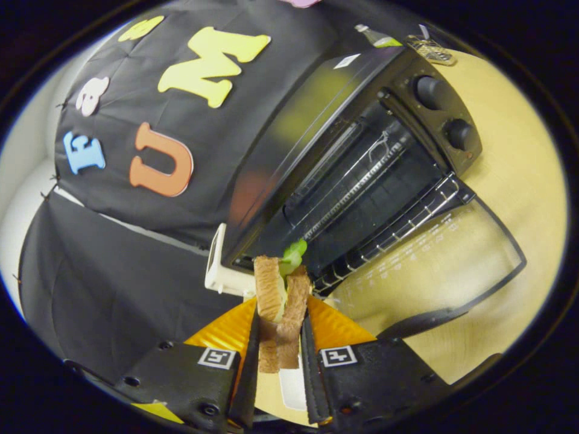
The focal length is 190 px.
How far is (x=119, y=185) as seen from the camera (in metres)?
0.607

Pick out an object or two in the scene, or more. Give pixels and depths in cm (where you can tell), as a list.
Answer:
- black toaster oven [311, 138]: 13.5 cm
- sandwich [280, 301]: 10.8 cm
- wire rack [405, 223]
- pale wooden table [523, 156]

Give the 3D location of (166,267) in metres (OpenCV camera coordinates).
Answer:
(-0.578, 0.274, 0.749)

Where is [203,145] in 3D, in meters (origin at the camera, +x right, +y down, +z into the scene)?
(-0.282, -0.275, 0.559)

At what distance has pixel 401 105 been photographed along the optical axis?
0.108 m

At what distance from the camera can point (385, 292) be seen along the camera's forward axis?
21.1 cm

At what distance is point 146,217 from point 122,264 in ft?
0.957

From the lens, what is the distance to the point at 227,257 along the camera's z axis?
0.219 m

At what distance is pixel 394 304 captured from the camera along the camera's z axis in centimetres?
18.8

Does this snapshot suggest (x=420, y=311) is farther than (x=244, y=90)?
No

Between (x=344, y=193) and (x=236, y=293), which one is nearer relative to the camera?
(x=344, y=193)

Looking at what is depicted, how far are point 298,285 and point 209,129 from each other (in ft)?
2.019

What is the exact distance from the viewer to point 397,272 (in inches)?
8.34

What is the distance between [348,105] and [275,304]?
0.162 m

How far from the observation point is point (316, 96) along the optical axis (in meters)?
0.164

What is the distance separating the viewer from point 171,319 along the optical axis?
0.626 meters

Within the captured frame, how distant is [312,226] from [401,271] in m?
0.186

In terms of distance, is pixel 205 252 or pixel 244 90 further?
pixel 205 252
